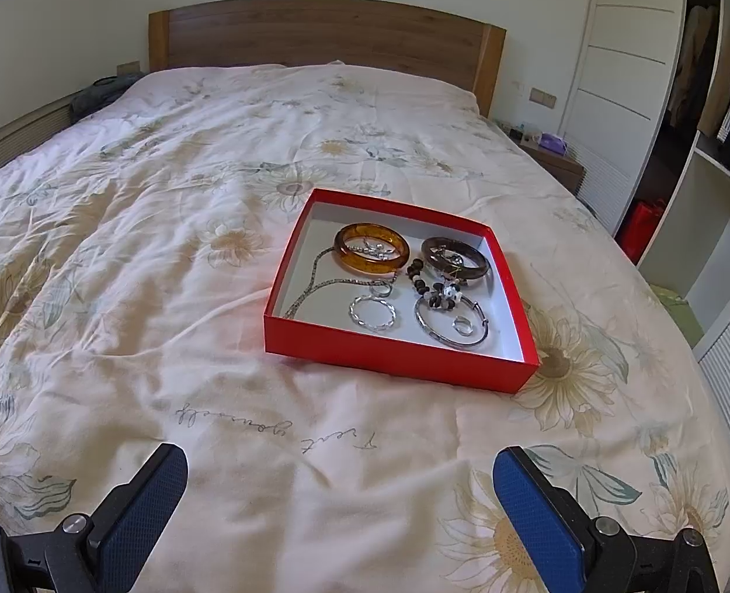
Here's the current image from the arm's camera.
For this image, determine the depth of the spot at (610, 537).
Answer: 52 millimetres.
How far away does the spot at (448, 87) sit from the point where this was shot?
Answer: 1359 millimetres.
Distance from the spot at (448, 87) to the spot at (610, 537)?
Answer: 1659 millimetres.
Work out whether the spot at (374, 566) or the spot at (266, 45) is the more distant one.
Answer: The spot at (266, 45).
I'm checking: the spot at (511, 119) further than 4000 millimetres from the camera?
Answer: No.
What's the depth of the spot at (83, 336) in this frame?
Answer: 247 millimetres.
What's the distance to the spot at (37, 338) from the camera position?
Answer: 229 millimetres.
